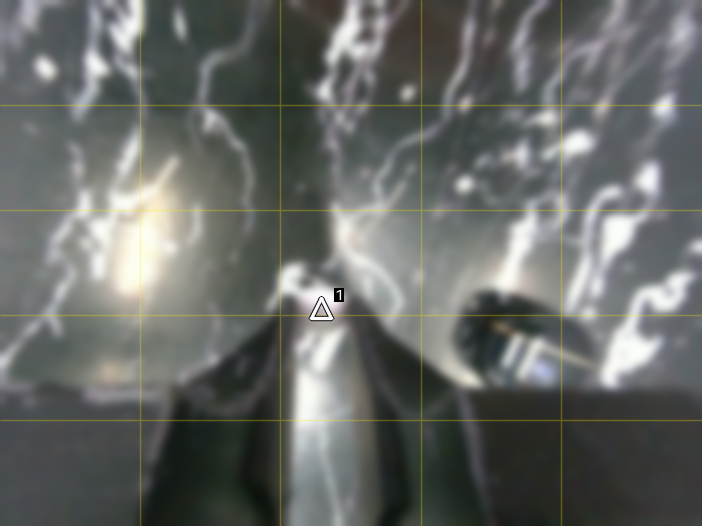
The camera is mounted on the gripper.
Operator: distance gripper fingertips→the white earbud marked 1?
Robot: 10 millimeters
